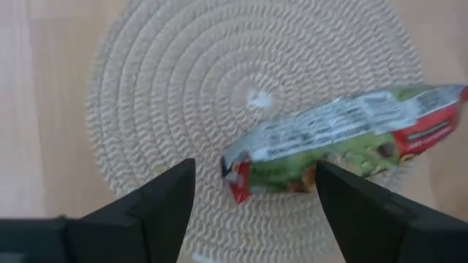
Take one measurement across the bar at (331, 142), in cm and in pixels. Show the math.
Actual span ≈ 12.7 cm
Edges: (221, 169), (458, 112)
Span in pixels = √((458 - 221)² + (169 - 112)²) = 244 px
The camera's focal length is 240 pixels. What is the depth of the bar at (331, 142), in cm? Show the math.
Distance from the camera = focal length · actual span / span in pixels = 240 · 12.7 / 244 = 12.5 cm
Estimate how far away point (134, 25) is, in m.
0.15
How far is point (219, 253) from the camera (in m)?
0.15
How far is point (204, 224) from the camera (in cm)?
14.4
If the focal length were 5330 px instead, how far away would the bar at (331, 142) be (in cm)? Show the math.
Distance from the camera = focal length · actual span / span in pixels = 5330 · 12.7 / 244 = 277.4 cm
